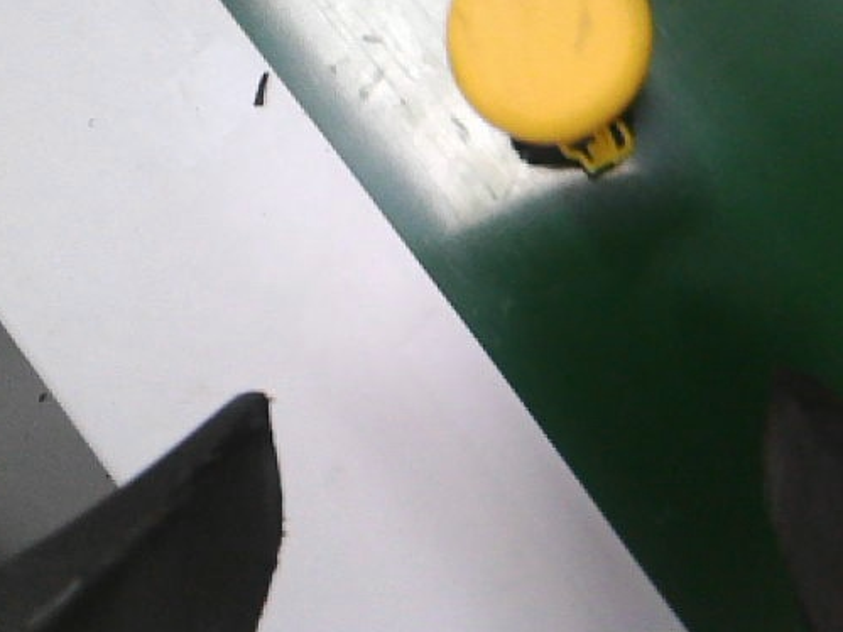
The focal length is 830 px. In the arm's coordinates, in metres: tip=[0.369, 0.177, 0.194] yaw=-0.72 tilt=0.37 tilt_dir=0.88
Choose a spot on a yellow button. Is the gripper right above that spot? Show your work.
Yellow button: pixel (551, 12)
Going straight down, the gripper lands at: (538, 343)
Gap right in the image ≈ 0.005 m
Gap up in the image ≈ 0.071 m
Image right, in the arm's axes = (cos(yaw), sin(yaw)) = (cos(-0.72), sin(-0.72)) = (0.752, -0.659)
Image up, in the arm's axes = (-sin(yaw), cos(yaw)) = (0.659, 0.752)
Move = gap right · image right + gap up · image up = 0.005 · (0.752, -0.659) + 0.071 · (0.659, 0.752) = (0.051, 0.050) m
New position = tip + move = (0.369, 0.177) + (0.051, 0.050) = (0.420, 0.227) m
Distance to move = √(0.051² + 0.050²) = 0.071 m
Lined up (within 0.02 m)? 0.071 ≥ 0.02, so no
